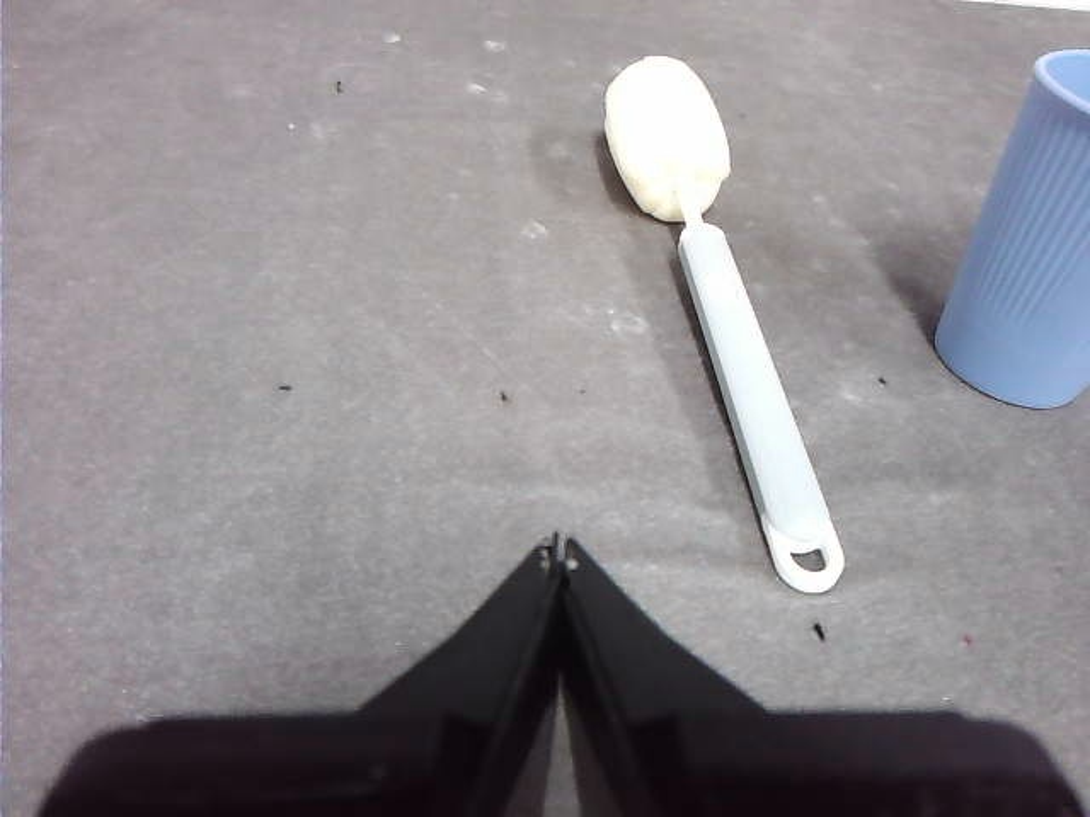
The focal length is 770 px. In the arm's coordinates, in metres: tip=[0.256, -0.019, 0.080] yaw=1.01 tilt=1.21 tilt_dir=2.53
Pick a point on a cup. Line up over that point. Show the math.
Cup: pixel (1012, 336)
Where the gripper would land: (523, 757)
Offset right in the picture ≈ 0.165 m
Offset up in the picture ≈ 0.138 m
Picture right, in the arm's axes = (cos(yaw), sin(yaw)) = (cos(1.01), sin(1.01)) = (0.532, 0.847)
Picture up, in the arm's axes = (-sin(yaw), cos(yaw)) = (-0.847, 0.532)
Move = offset right × picture right + offset up × picture up = 0.165 × (0.532, 0.847) + 0.138 × (-0.847, 0.532) = (-0.029, 0.213) m
Target = tip + move = (0.256, -0.019) + (-0.029, 0.213) = (0.227, 0.194) m
Distance to move = √((-0.029)² + 0.213²) = 0.215 m
Lined up before the move (within 0.02 m)? 0.215 ≥ 0.02, so no
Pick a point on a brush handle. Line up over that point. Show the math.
Brush handle: pixel (796, 523)
Where the gripper would land: (523, 757)
Offset right in the picture ≈ 0.079 m
Offset up in the picture ≈ 0.068 m
Picture right, in the arm's axes = (cos(yaw), sin(yaw)) = (cos(1.01), sin(1.01)) = (0.532, 0.847)
Picture up, in the arm's axes = (-sin(yaw), cos(yaw)) = (-0.847, 0.532)
Move = offset right × picture right + offset up × picture up = 0.079 × (0.532, 0.847) + 0.068 × (-0.847, 0.532) = (-0.016, 0.103) m
Target = tip + move = (0.256, -0.019) + (-0.016, 0.103) = (0.240, 0.084) m
Distance to move = √((-0.016)² + 0.103²) = 0.104 m
Lined up before the move (within 0.02 m)? 0.104 ≥ 0.02, so no
